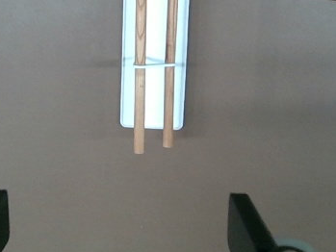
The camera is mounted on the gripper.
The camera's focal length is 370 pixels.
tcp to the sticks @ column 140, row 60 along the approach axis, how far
~338 millimetres
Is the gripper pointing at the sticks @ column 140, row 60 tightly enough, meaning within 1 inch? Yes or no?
no
